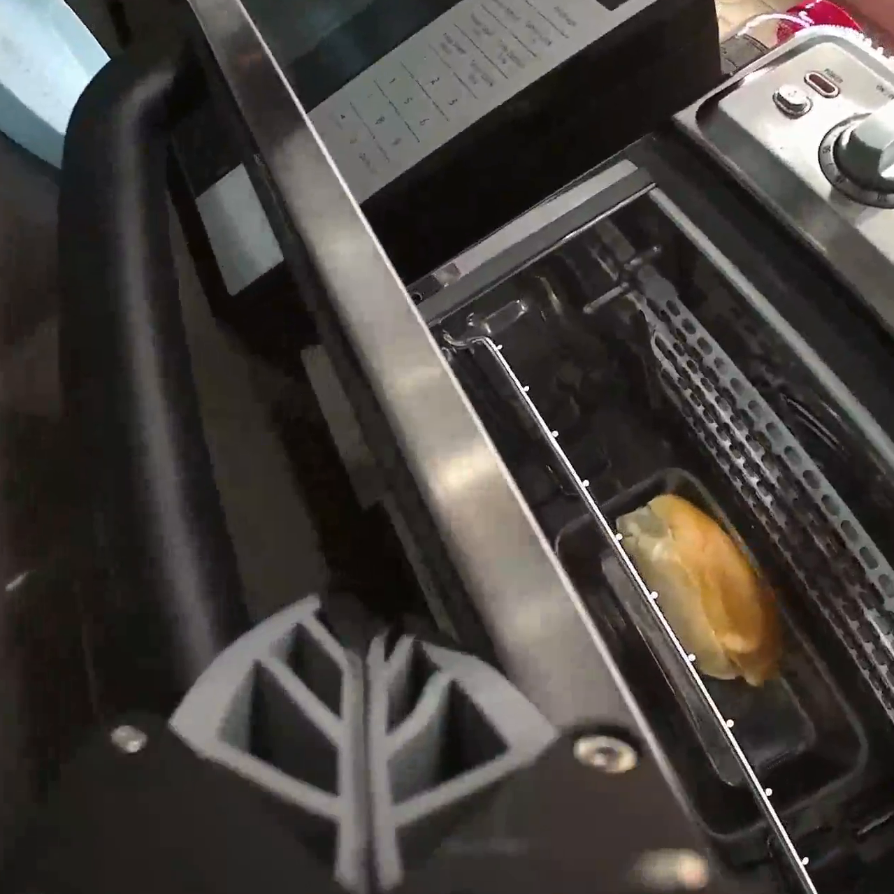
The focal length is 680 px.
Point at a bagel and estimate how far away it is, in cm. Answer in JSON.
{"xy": [704, 612], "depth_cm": 26.8}
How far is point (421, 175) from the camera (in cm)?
33.2
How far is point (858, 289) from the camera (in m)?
0.235
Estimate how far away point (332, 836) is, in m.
0.064
